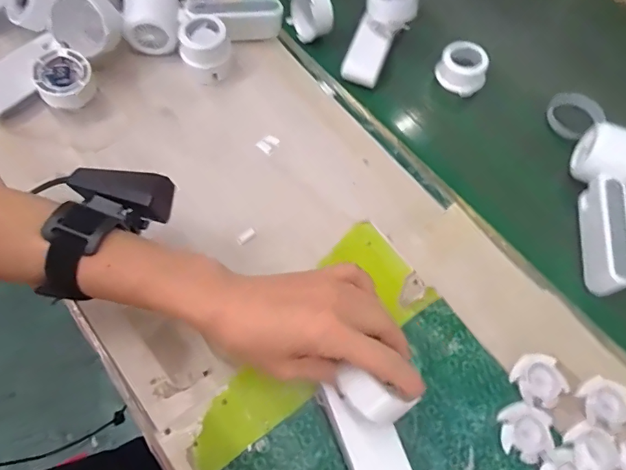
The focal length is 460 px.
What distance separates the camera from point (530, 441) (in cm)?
35.2

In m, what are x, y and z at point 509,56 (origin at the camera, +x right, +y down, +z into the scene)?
(0.291, -0.264, 0.689)

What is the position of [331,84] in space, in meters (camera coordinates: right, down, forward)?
(0.020, -0.166, 0.502)

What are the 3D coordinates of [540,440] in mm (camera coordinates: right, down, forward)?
(171, 155, 352)

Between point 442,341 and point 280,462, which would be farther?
point 442,341

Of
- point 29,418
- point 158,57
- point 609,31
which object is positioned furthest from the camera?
point 29,418

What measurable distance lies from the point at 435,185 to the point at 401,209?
0.048 m

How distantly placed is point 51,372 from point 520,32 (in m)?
1.110

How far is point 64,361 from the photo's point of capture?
3.240 feet

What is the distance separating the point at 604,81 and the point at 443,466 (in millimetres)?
572

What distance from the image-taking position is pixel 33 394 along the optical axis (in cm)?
98.2

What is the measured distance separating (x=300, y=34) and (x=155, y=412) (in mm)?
437

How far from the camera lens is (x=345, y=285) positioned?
310mm

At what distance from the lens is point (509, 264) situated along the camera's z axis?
425 mm

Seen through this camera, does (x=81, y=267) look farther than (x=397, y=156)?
No

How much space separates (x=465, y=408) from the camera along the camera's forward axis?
365mm

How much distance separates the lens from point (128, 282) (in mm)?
275

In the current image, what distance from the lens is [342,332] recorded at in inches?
10.81

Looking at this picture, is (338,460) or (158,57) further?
(158,57)

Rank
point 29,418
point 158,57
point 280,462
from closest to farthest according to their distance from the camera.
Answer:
1. point 280,462
2. point 158,57
3. point 29,418

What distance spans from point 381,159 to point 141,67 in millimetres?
282

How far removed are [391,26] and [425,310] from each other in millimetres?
319

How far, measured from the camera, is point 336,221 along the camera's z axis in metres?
0.432
